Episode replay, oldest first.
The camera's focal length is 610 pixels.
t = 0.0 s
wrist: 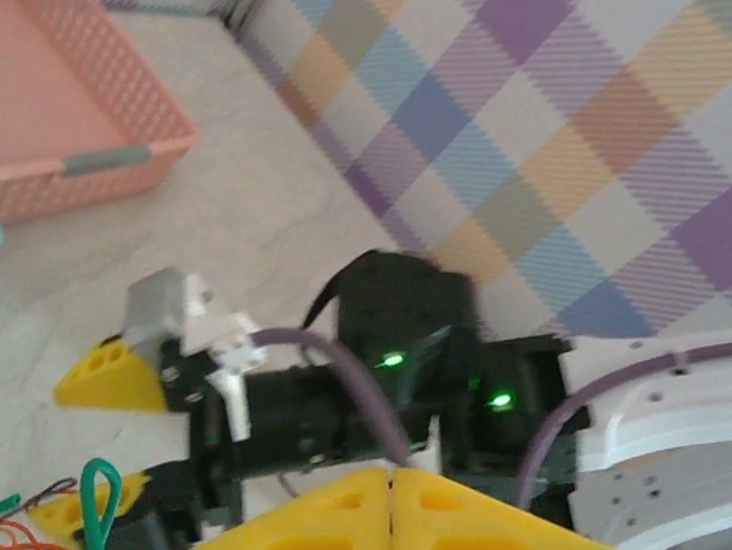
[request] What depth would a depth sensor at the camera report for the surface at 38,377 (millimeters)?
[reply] 448 mm.
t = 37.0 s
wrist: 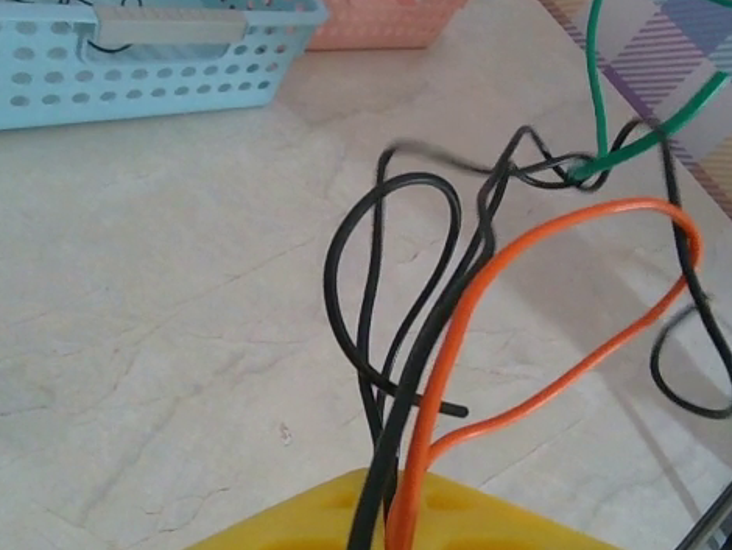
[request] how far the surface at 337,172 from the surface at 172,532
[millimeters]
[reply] 251 mm.
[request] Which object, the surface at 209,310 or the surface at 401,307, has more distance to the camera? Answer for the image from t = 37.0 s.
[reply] The surface at 401,307.
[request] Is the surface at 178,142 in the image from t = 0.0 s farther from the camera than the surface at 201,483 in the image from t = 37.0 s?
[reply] Yes.
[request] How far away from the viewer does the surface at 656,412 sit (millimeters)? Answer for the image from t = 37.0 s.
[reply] 424 mm.
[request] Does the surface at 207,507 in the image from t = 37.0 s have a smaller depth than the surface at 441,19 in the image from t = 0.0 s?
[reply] Yes.
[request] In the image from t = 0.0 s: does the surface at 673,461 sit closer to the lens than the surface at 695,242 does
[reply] Yes.
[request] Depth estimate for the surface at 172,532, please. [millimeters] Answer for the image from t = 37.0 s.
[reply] 253 mm.
